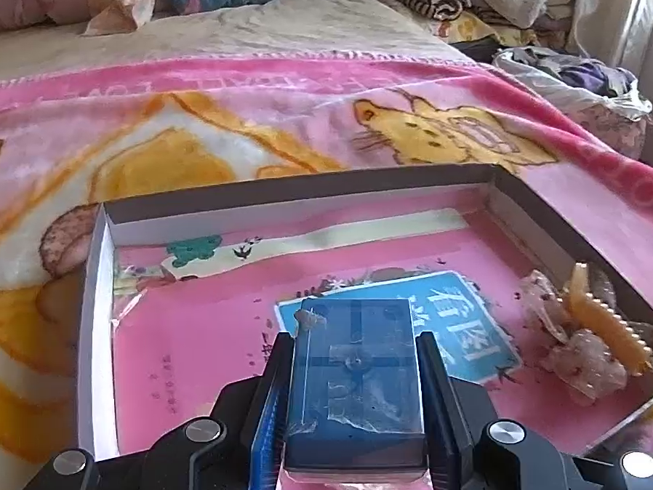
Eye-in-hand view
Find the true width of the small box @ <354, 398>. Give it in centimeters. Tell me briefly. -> The physical width of the small box @ <354, 398> comes out to 3 cm.
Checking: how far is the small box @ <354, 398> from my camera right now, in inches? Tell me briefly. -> The small box @ <354, 398> has a depth from the camera of 4 in.
